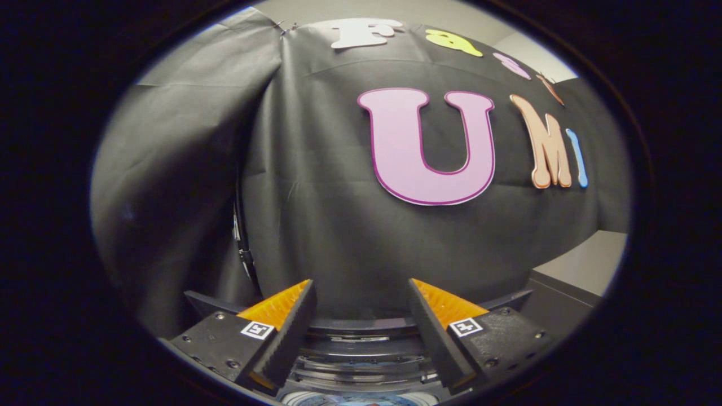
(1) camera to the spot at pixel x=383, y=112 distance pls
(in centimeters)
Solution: approx. 33.3 centimeters
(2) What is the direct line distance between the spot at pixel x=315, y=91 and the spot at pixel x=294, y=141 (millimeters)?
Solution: approx. 164 millimeters
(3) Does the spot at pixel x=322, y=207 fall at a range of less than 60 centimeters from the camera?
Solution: yes
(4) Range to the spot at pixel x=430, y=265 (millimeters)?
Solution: approx. 367 millimeters
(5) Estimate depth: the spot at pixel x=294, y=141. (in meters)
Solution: approx. 0.343 meters
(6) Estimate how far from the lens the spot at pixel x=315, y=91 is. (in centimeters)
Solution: approx. 34.1 centimeters
